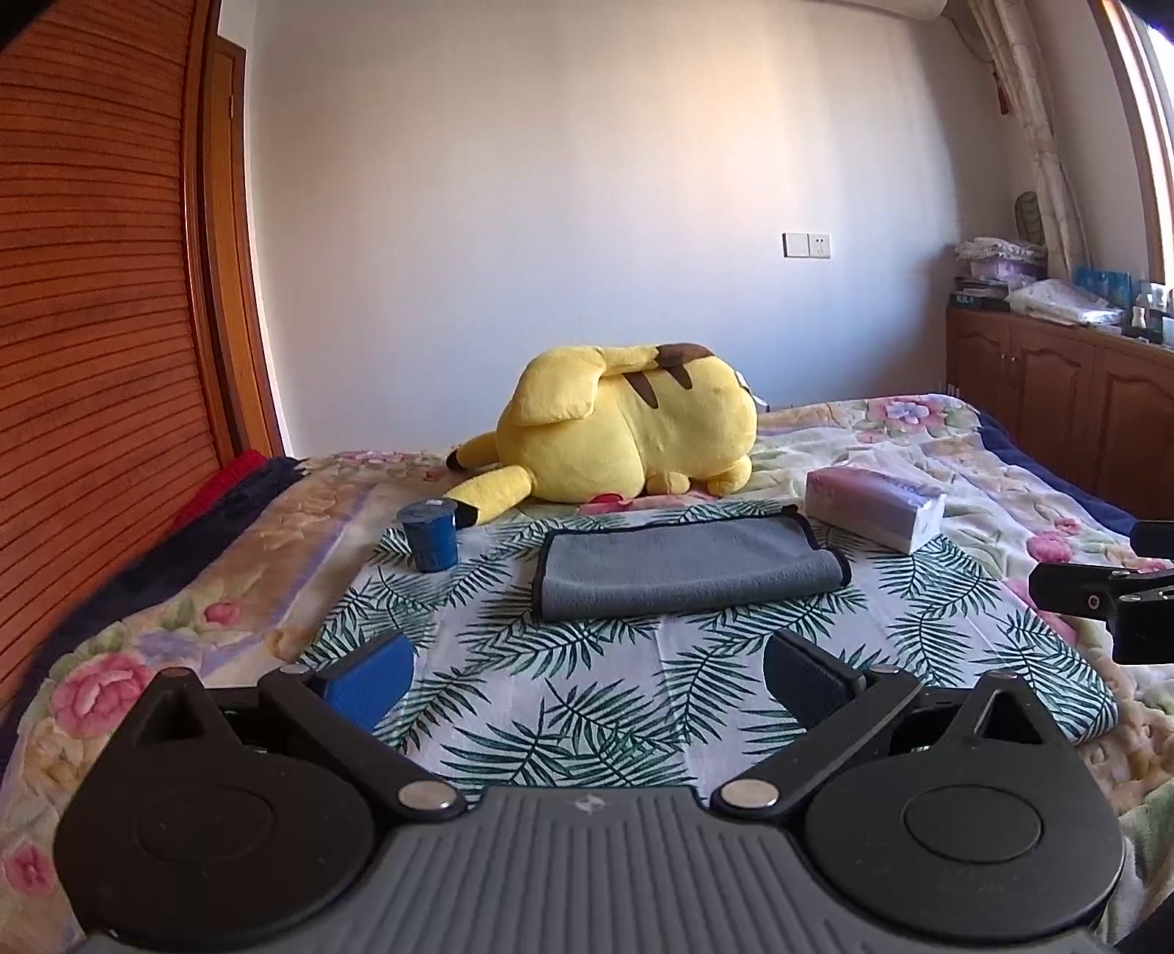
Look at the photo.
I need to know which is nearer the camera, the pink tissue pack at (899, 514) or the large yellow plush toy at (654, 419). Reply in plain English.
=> Between the large yellow plush toy at (654, 419) and the pink tissue pack at (899, 514), the nearer to the camera turns out to be the pink tissue pack.
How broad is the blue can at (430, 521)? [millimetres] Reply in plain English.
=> In reality, the blue can at (430, 521) is 53 mm wide.
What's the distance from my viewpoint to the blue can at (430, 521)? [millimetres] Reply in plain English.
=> The distance from the camera to the blue can at (430, 521) is 555 mm.
